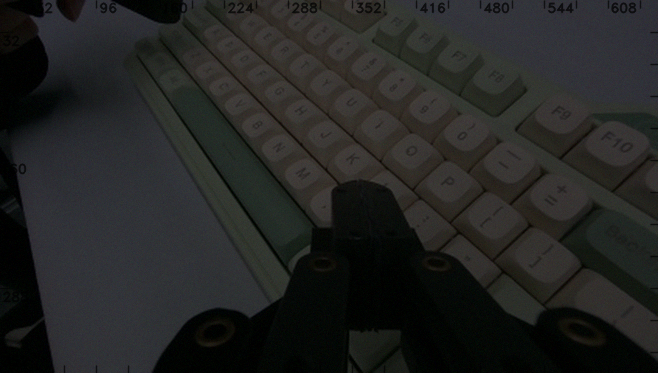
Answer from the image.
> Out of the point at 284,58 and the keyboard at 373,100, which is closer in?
The keyboard at 373,100.
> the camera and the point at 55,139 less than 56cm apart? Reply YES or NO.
YES.
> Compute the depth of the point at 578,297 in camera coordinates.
9.6cm.
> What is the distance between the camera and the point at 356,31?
18.2cm.
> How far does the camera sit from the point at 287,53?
18.0cm.
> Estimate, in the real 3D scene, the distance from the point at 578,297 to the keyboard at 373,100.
10.6cm.
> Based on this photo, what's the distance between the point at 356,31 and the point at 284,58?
4.1cm.
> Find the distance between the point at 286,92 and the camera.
16.6cm.
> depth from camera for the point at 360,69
15.9cm.
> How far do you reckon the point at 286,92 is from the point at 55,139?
18.1cm.
